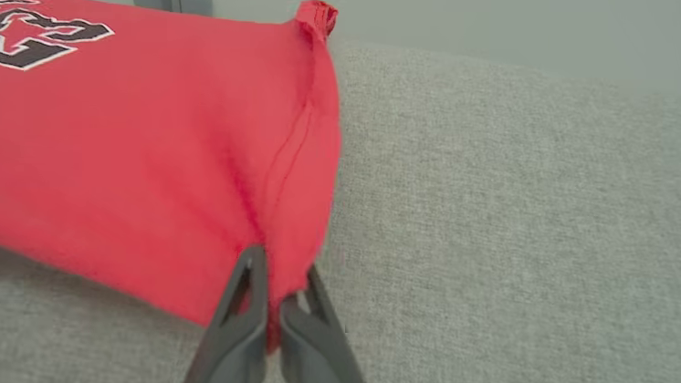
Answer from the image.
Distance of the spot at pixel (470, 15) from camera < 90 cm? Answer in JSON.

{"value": true}

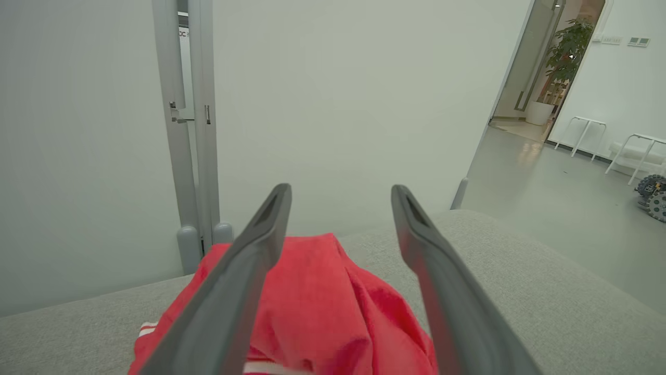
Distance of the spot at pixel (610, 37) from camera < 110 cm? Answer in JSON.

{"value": false}

